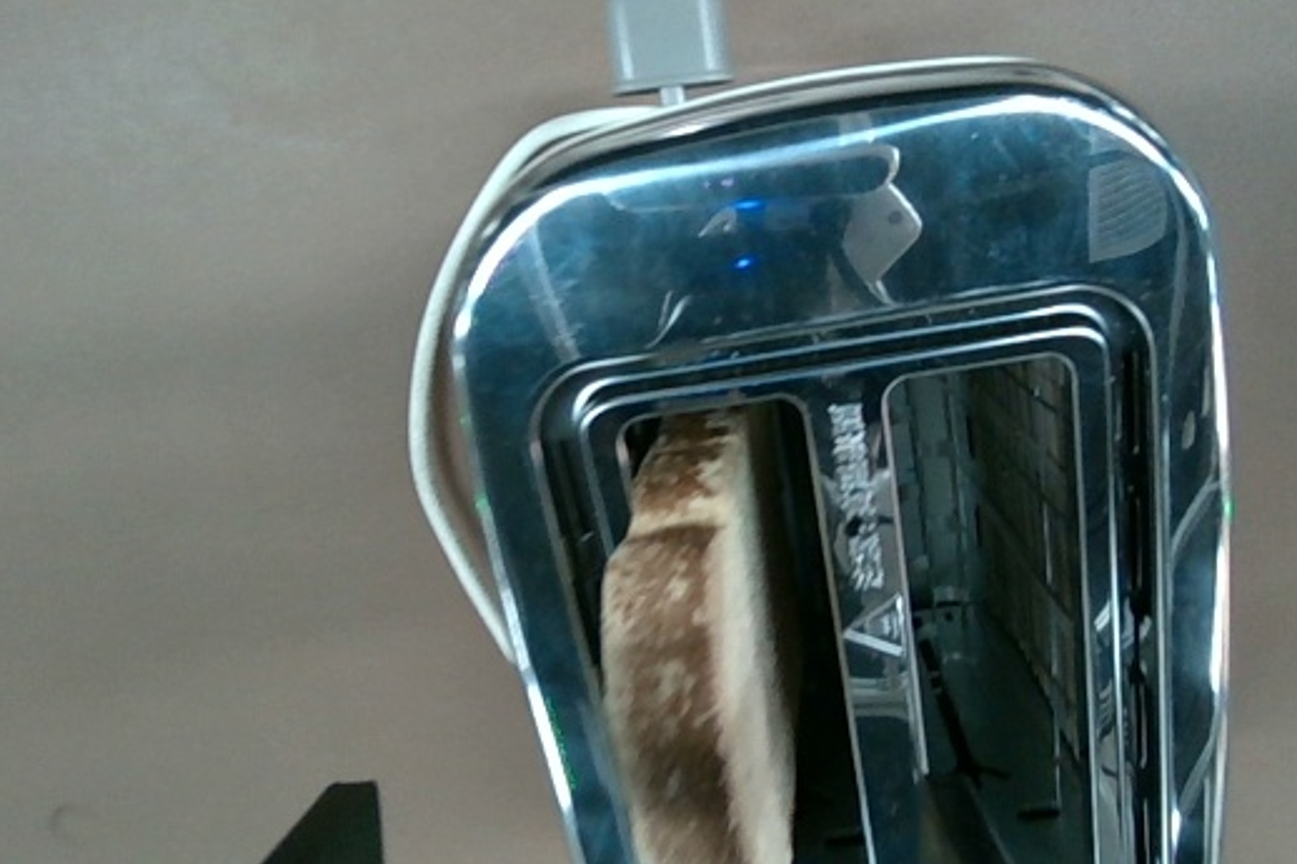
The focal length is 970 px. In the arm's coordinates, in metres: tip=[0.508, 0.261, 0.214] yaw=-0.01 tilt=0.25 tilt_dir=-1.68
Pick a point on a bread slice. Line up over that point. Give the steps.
Bread slice: at (694, 657)
Where the gripper would land: (655, 803)
Gap right in the image ~ 0.007 m
Gap up in the image ~ 0.025 m
Image right, in the arm's axes = (cos(yaw), sin(yaw)) = (cos(-0.01), sin(-0.01)) = (1.000, -0.010)
Image up, in the arm's axes = (-sin(yaw), cos(yaw)) = (0.010, 1.000)
Move = gap right * image right + gap up * image up = 0.007 * (1.000, -0.010) + 0.025 * (0.010, 1.000) = (0.007, 0.025) m
New position = tip + move = (0.508, 0.261) + (0.007, 0.025) = (0.515, 0.286) m
Length of the move = sqrt(0.007**2 + 0.025**2) = 0.026 m
Lined up before the move (within 0.02 m)? 0.026 >= 0.02, so no
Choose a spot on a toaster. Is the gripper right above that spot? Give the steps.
Toaster: at (945, 261)
Where the gripper would land: (655, 803)
Gap right in the image ~ 0.052 m
Gap up in the image ~ 0.084 m
Image right, in the arm's axes = (cos(yaw), sin(yaw)) = (cos(-0.01), sin(-0.01)) = (1.000, -0.010)
Image up, in the arm's axes = (-sin(yaw), cos(yaw)) = (0.010, 1.000)
Move = gap right * image right + gap up * image up = 0.052 * (1.000, -0.010) + 0.084 * (0.010, 1.000) = (0.053, 0.083) m
New position = tip + move = (0.508, 0.261) + (0.053, 0.083) = (0.561, 0.344) m
Length of the move = sqrt(0.053**2 + 0.083**2) = 0.098 m
Lined up (within 0.02 m)? 0.098 >= 0.02, so no
